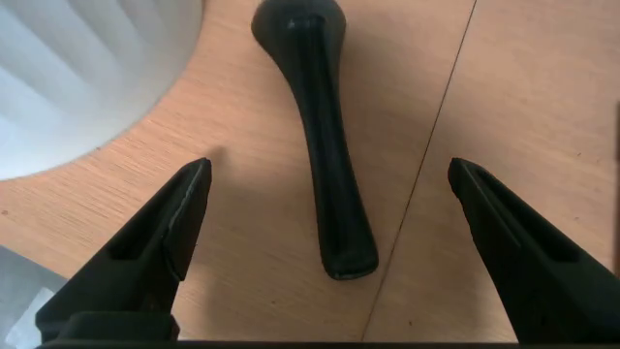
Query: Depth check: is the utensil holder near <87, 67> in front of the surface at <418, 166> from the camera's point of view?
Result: Yes.
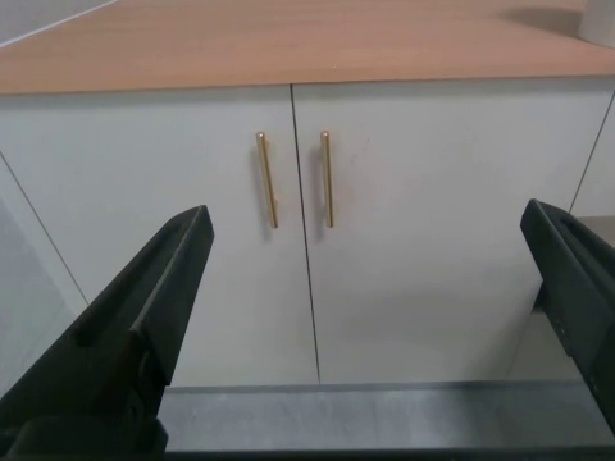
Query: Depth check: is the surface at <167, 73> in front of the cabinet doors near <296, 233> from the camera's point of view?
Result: Yes.
